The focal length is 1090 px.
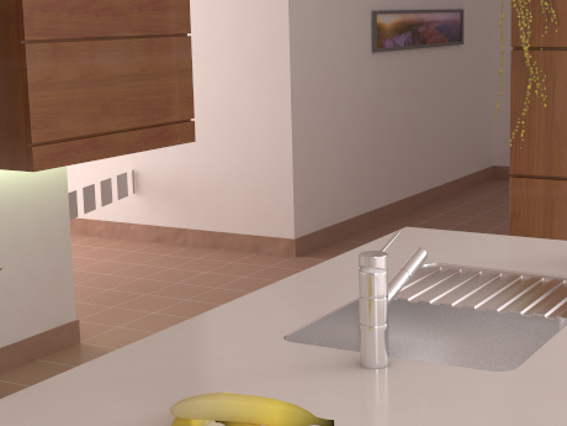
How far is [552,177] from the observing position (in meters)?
3.36

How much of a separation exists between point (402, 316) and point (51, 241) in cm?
259

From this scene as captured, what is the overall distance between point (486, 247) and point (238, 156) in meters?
3.72

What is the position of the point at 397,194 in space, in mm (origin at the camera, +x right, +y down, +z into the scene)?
(735, -119, 7004)

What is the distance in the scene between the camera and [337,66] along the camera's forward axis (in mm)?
6207

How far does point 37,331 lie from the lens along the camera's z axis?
14.3ft

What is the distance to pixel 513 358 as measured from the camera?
1.94 meters

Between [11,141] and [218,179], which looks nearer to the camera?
[11,141]

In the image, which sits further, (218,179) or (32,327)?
(218,179)

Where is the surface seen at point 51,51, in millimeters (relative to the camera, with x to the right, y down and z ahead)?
(-778, -545, 3773)

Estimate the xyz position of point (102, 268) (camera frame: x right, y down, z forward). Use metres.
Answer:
(-0.94, 0.29, 5.84)

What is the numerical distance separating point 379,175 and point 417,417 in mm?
5367

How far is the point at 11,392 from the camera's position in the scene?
13.1 ft

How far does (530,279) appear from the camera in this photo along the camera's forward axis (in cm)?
214

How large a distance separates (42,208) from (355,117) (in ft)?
8.43

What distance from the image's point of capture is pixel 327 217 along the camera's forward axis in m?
6.24

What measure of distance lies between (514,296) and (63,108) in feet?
7.34

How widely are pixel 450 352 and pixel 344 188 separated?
440 cm

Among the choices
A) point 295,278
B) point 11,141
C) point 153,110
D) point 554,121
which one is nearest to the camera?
point 295,278

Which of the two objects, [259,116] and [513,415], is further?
[259,116]

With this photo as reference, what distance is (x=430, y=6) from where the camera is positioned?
723 cm

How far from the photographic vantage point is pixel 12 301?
13.9ft

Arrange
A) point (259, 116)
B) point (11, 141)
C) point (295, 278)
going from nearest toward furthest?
point (295, 278)
point (11, 141)
point (259, 116)
